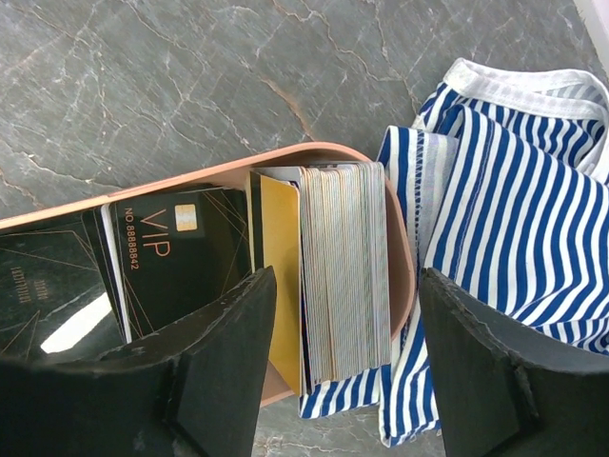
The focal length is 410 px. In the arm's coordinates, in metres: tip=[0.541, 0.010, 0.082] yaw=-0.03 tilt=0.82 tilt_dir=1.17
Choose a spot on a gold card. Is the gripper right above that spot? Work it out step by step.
Gold card: pixel (280, 252)
Spot straight below the gripper: (337, 270)
Gap right in the picture ≈ -0.020 m
Gap up in the picture ≈ 0.005 m
Picture right, in the arm's axes = (cos(yaw), sin(yaw)) = (cos(-0.03), sin(-0.03)) = (1.000, -0.030)
Picture up, in the arm's axes = (-sin(yaw), cos(yaw)) = (0.030, 1.000)
Move = gap right * picture right + gap up * picture up = -0.020 * (1.000, -0.030) + 0.005 * (0.030, 1.000) = (-0.020, 0.006) m
Target = tip + move = (0.541, 0.010) + (-0.020, 0.006) = (0.521, 0.016) m
Distance to move = sqrt((-0.020)^2 + 0.006^2) = 0.021 m
Lined up (within 0.02 m)? 0.021 >= 0.02, so no
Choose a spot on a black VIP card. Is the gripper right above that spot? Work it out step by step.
Black VIP card: pixel (173, 252)
Spot straight below the gripper: (337, 270)
Gap right in the picture ≈ -0.060 m
Gap up in the picture ≈ 0.004 m
Picture right, in the arm's axes = (cos(yaw), sin(yaw)) = (cos(-0.03), sin(-0.03)) = (1.000, -0.030)
Picture up, in the arm's axes = (-sin(yaw), cos(yaw)) = (0.030, 1.000)
Move = gap right * picture right + gap up * picture up = -0.060 * (1.000, -0.030) + 0.004 * (0.030, 1.000) = (-0.060, 0.006) m
Target = tip + move = (0.541, 0.010) + (-0.060, 0.006) = (0.481, 0.016) m
Distance to move = sqrt((-0.060)^2 + 0.006^2) = 0.060 m
Lined up (within 0.02 m)? 0.060 >= 0.02, so no
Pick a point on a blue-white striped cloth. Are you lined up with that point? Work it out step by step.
Blue-white striped cloth: pixel (559, 219)
Spot straight below the gripper: (337, 270)
Gap right in the picture ≈ 0.131 m
Gap up in the picture ≈ 0.012 m
Picture right, in the arm's axes = (cos(yaw), sin(yaw)) = (cos(-0.03), sin(-0.03)) = (1.000, -0.030)
Picture up, in the arm's axes = (-sin(yaw), cos(yaw)) = (0.030, 1.000)
Move = gap right * picture right + gap up * picture up = 0.131 * (1.000, -0.030) + 0.012 * (0.030, 1.000) = (0.131, 0.008) m
Target = tip + move = (0.541, 0.010) + (0.131, 0.008) = (0.672, 0.018) m
Distance to move = sqrt(0.131^2 + 0.008^2) = 0.131 m
Lined up (within 0.02 m)? 0.131 >= 0.02, so no
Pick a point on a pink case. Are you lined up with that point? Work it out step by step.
Pink case: pixel (330, 150)
Spot straight below the gripper: (337, 270)
Gap right in the picture ≈ 0.002 m
Gap up in the picture ≈ 0.045 m
Picture right, in the arm's axes = (cos(yaw), sin(yaw)) = (cos(-0.03), sin(-0.03)) = (1.000, -0.030)
Picture up, in the arm's axes = (-sin(yaw), cos(yaw)) = (0.030, 1.000)
Move = gap right * picture right + gap up * picture up = 0.002 * (1.000, -0.030) + 0.045 * (0.030, 1.000) = (0.003, 0.045) m
Target = tip + move = (0.541, 0.010) + (0.003, 0.045) = (0.544, 0.055) m
Distance to move = sqrt(0.003^2 + 0.045^2) = 0.045 m
Lined up (within 0.02 m)? 0.045 >= 0.02, so no
